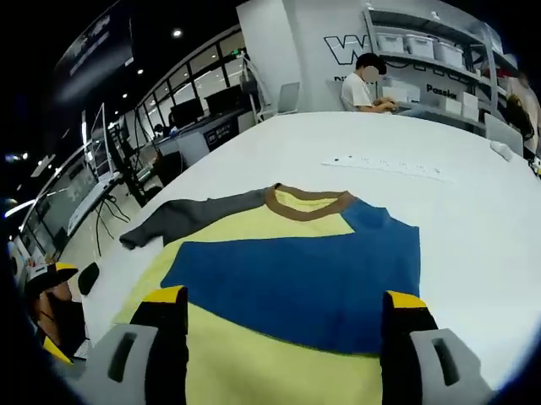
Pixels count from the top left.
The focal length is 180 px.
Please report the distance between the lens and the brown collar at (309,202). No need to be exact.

26 cm

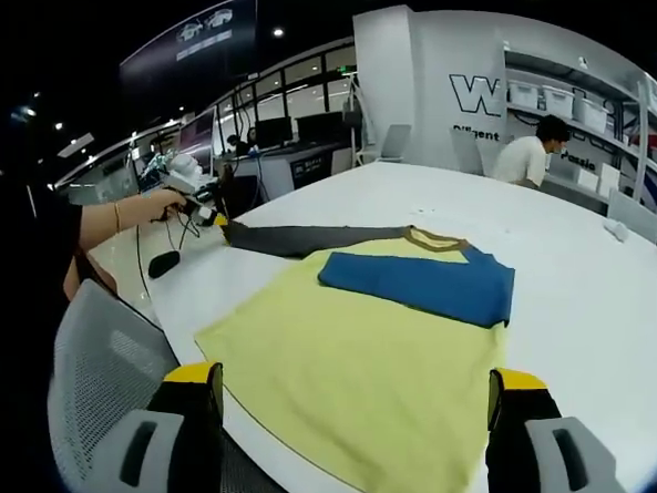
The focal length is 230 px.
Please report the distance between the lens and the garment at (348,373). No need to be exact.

22 cm

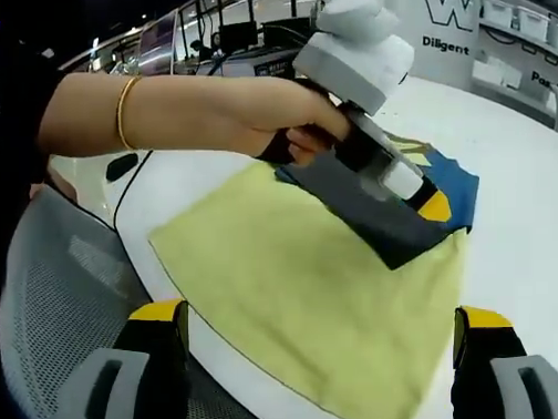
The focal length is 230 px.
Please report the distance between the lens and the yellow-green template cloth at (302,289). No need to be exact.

21 cm

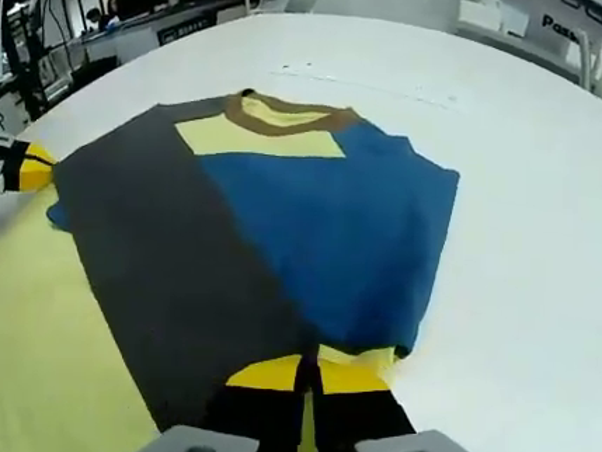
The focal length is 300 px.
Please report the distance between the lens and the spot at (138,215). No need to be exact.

18 cm

